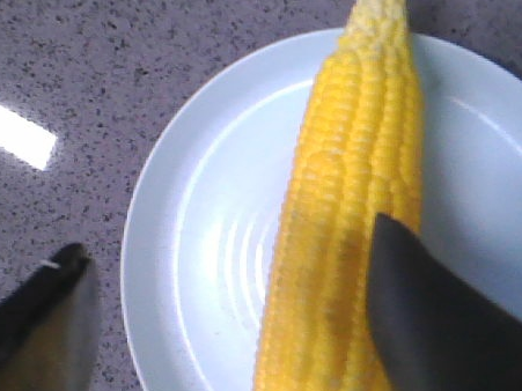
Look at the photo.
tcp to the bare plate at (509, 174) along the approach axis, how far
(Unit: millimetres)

84 millimetres.

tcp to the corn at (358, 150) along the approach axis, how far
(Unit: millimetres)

70 millimetres.

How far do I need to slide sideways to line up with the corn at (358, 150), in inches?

From here, 1.5 inches right.

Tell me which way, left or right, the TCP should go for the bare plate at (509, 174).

For the bare plate at (509, 174), it's right.

